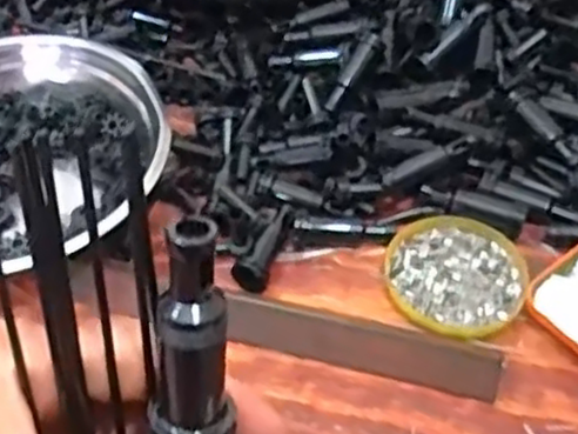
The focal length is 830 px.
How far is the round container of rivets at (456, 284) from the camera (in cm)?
52.3
